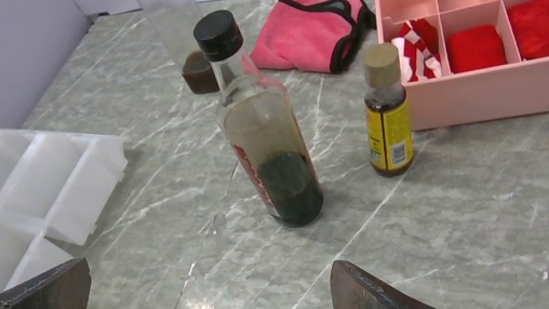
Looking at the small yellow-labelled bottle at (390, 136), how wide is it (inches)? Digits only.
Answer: 1.4
